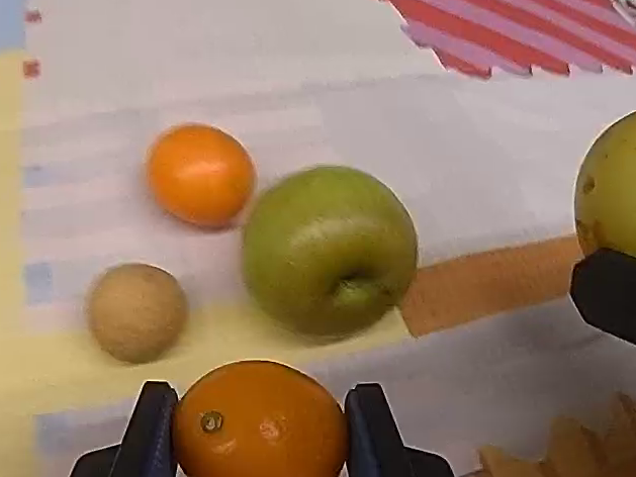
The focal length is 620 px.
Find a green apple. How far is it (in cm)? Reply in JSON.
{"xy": [327, 247], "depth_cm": 15.6}
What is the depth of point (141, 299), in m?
0.163
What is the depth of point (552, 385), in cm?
18.1
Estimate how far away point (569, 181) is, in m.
0.243
